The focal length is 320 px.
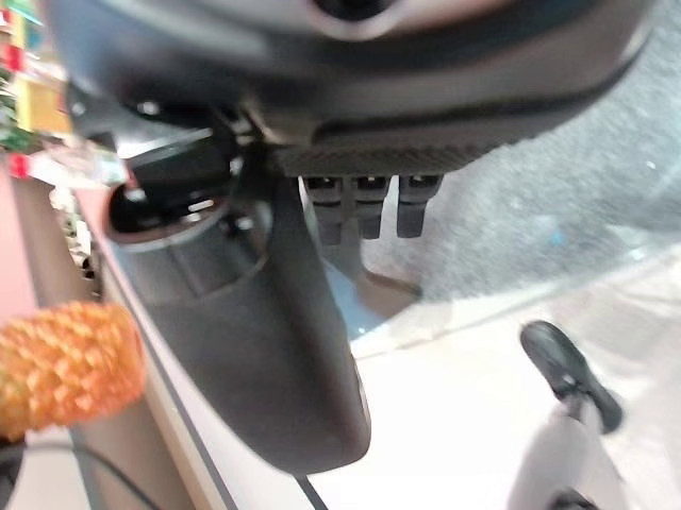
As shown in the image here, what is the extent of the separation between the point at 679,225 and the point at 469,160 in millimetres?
540

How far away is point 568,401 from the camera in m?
0.439

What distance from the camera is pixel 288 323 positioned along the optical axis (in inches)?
2.58

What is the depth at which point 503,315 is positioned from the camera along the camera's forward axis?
0.547 metres

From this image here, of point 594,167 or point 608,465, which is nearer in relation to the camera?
point 608,465

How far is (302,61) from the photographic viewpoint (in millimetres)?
39

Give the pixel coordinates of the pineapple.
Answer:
(64, 362)

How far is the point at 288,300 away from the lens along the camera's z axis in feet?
0.207

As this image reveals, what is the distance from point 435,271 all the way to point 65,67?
60.6 cm

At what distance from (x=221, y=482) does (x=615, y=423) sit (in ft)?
3.126

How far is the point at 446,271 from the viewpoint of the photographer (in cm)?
59.3

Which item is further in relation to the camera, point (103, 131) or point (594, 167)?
point (594, 167)

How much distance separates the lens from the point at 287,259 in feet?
0.200

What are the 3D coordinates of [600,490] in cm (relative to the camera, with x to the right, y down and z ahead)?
(20.5, 17.8, 24.9)

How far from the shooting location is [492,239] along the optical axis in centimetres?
53.8

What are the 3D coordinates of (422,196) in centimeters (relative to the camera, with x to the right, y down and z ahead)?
(3.4, -2.8, 13.2)

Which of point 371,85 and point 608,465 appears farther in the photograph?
point 608,465
